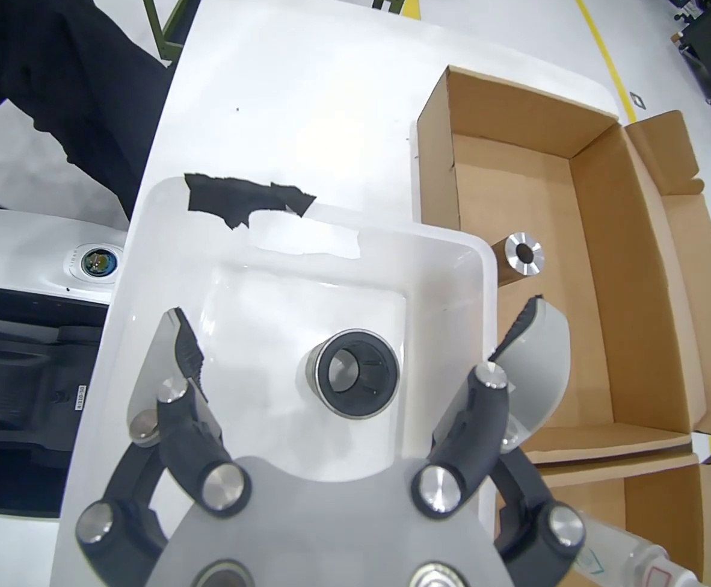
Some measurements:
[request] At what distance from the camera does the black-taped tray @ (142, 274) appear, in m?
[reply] About 0.149 meters from the camera.
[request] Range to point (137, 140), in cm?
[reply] About 36.5 centimeters.
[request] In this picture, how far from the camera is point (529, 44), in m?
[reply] 1.430 meters or so.
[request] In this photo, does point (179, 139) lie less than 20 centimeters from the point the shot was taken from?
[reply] No
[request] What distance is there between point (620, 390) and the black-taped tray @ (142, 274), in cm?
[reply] Just about 40.9 centimeters.
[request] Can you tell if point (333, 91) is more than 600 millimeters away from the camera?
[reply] No
